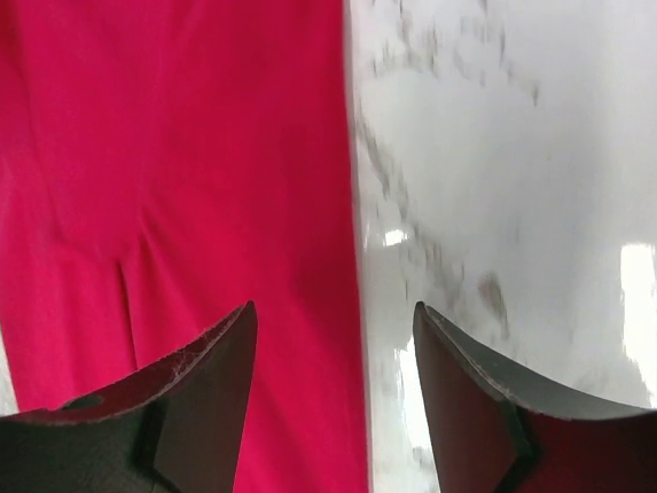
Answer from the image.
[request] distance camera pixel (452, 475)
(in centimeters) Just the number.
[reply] 10.0
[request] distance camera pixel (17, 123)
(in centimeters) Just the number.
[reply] 21.5
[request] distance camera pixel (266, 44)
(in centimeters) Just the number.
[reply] 15.6
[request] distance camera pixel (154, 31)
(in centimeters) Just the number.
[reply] 17.4
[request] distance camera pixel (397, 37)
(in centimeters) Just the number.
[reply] 14.2
